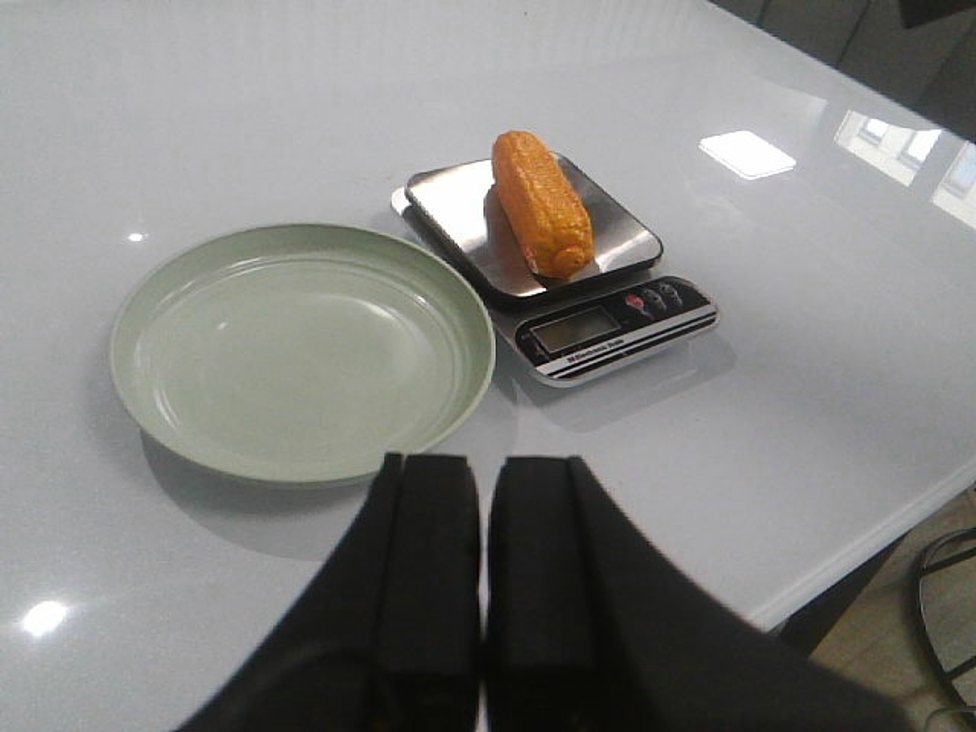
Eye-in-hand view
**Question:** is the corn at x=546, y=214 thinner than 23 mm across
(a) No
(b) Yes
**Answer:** a

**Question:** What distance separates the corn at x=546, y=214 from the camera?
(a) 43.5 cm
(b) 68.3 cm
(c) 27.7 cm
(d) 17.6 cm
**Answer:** a

